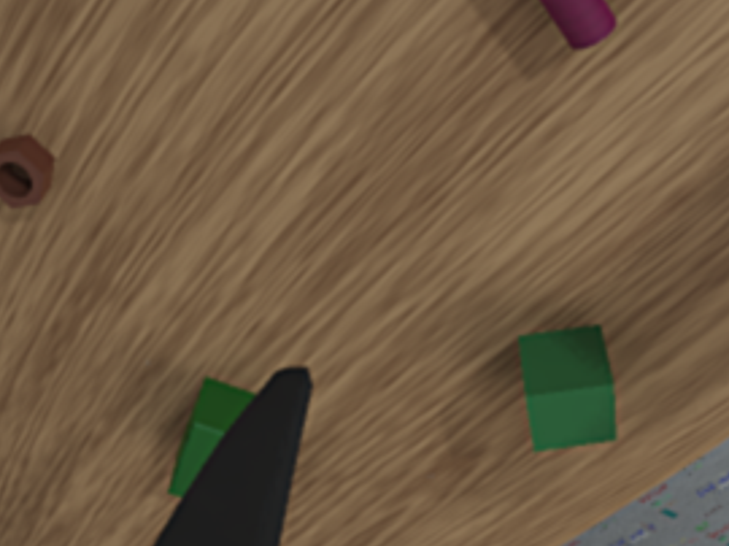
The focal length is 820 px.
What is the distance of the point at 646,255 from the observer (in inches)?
9.91

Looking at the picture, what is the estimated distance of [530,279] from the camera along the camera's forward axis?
261 mm

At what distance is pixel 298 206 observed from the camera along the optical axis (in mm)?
250

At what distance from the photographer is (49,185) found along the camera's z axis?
249mm

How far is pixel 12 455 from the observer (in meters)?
0.342

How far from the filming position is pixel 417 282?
265 mm

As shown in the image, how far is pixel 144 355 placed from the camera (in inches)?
11.62

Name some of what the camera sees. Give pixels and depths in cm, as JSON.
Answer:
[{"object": "cube", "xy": [568, 387], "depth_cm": 25.2}, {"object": "block", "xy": [206, 428], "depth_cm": 28.2}, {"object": "nut", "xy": [9, 179], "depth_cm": 24.6}]
